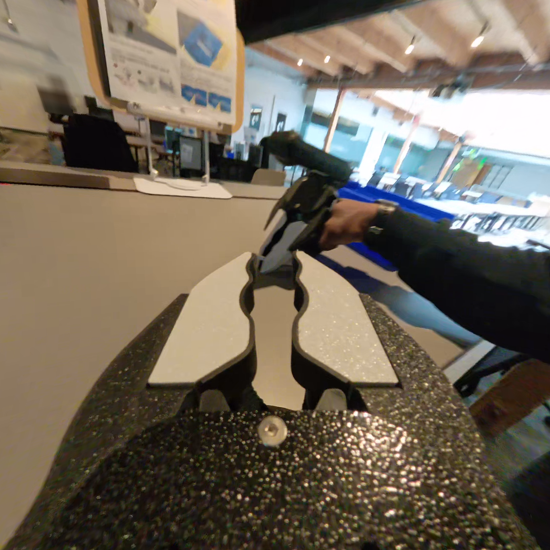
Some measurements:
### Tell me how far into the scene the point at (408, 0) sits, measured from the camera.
2.523 meters.

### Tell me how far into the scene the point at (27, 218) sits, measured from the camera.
0.329 meters.

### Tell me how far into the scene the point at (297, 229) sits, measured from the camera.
0.303 meters.

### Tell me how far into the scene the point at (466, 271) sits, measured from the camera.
0.267 meters.

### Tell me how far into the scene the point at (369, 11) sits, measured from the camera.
2.638 meters.

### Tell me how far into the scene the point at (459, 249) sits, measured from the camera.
0.273 meters.

